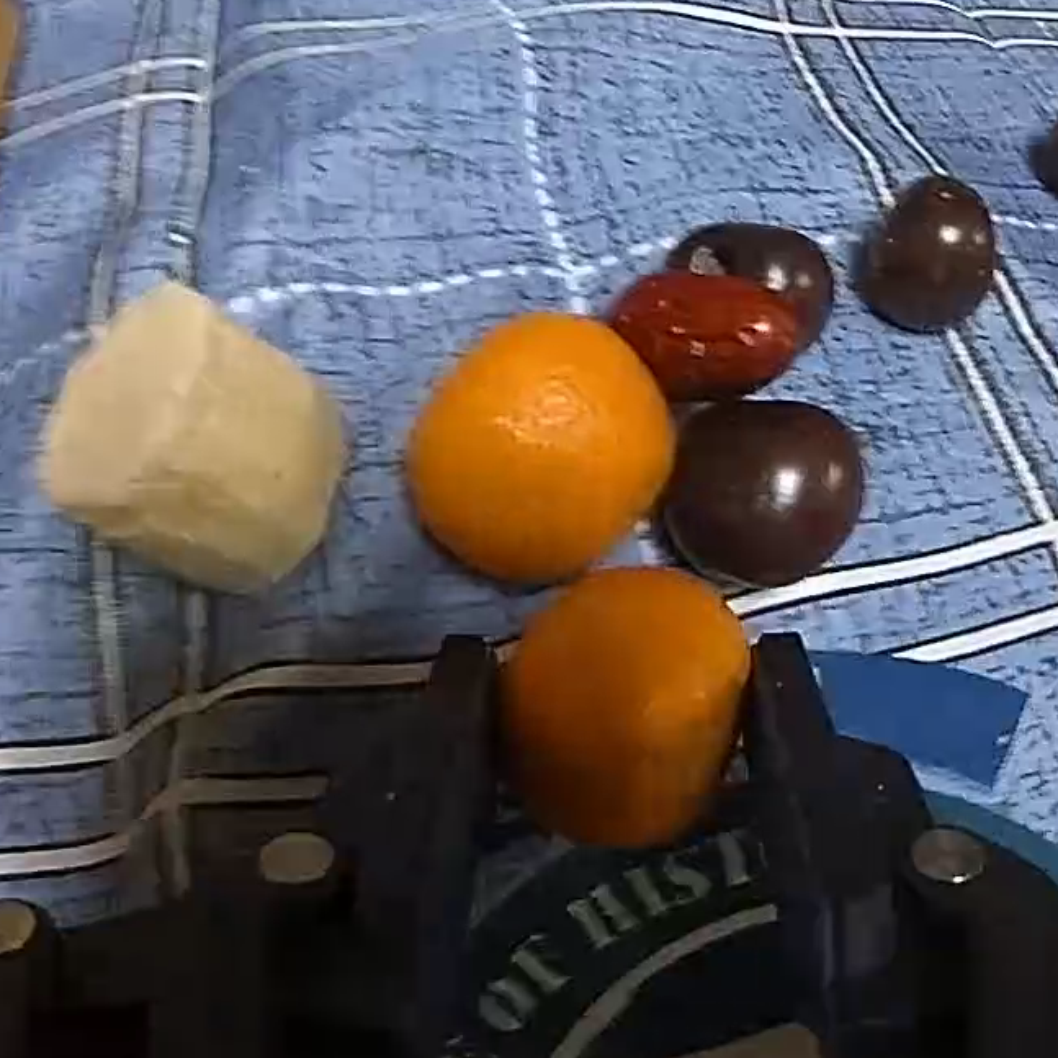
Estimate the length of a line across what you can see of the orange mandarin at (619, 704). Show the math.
Real span ≈ 3.4 cm
Edge pixels: (598, 846), (641, 566)
Span in the image = √((641 - 598)² + (846 - 566)²) = 283 px
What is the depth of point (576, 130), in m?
0.20
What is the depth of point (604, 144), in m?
0.20
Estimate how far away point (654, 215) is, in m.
0.19
